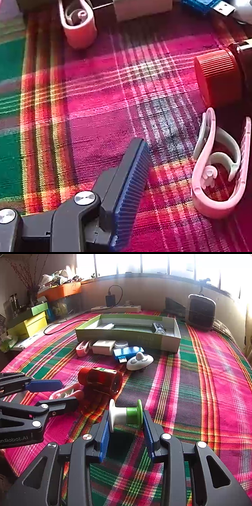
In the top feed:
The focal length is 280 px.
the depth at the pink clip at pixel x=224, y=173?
Somewhere near 11.8 cm.
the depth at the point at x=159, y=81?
Somewhere near 15.1 cm.
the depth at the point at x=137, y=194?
Somewhere near 10.4 cm.
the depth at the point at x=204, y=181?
Somewhere near 10.6 cm.
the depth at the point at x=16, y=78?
Somewhere near 16.9 cm.
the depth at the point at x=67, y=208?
Somewhere near 8.3 cm.
